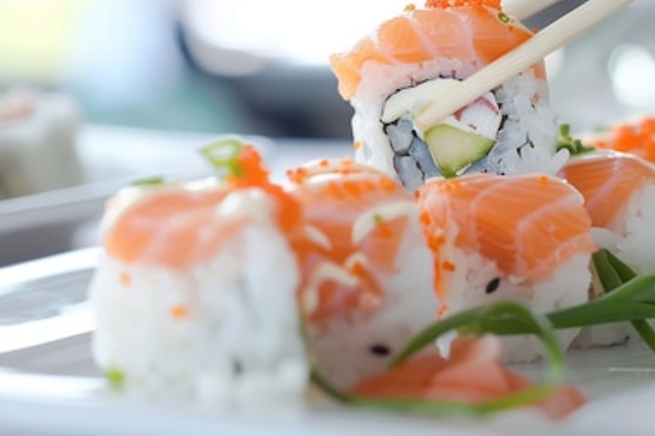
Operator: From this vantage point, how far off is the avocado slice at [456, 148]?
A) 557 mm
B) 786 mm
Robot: A)
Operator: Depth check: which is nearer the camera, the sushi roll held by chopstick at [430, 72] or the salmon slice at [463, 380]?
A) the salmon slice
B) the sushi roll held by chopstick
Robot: A)
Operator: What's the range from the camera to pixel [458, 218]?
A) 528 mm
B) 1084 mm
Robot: A)
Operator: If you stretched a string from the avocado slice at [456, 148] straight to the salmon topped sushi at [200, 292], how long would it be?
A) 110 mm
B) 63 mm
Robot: A)
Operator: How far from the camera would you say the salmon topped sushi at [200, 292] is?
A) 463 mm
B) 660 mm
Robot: A)
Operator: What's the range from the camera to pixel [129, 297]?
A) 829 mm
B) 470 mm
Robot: B)
